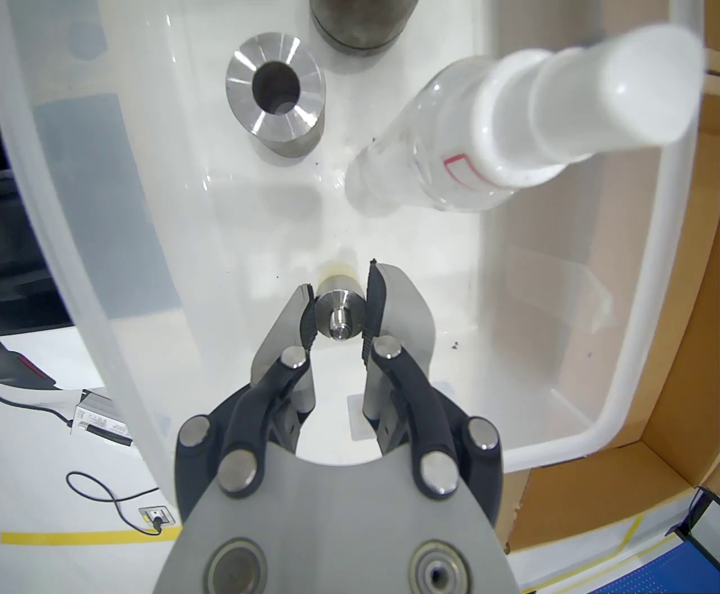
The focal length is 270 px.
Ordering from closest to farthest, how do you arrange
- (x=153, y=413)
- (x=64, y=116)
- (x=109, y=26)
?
(x=64, y=116)
(x=153, y=413)
(x=109, y=26)

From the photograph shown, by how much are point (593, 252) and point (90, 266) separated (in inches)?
7.14

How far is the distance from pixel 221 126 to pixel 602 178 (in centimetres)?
18.1

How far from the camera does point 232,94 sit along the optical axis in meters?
0.099

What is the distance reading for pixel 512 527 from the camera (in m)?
0.213

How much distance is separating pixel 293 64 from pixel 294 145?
0.031 meters

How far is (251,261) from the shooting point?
0.171 m

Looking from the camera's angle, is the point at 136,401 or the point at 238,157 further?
the point at 238,157

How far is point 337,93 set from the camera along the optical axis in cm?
14.5

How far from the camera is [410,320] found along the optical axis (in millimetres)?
103

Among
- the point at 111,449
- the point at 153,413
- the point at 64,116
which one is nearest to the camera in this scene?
the point at 64,116

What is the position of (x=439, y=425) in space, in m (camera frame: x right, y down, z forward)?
(0.022, 0.036, 0.067)

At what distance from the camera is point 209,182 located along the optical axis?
15.4 centimetres

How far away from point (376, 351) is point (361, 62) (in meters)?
0.150

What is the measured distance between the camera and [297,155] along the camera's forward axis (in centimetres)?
14.5

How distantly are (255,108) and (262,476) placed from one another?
119 mm

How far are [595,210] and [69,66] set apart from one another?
201 millimetres

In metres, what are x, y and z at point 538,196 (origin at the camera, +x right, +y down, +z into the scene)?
(0.094, -0.043, 0.130)

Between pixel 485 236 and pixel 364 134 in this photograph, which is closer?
pixel 364 134

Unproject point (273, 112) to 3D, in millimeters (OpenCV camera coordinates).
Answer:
(-31, -69, 107)

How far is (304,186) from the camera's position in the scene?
0.523 ft

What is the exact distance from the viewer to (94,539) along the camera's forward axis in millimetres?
882

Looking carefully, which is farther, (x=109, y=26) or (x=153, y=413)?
(x=109, y=26)
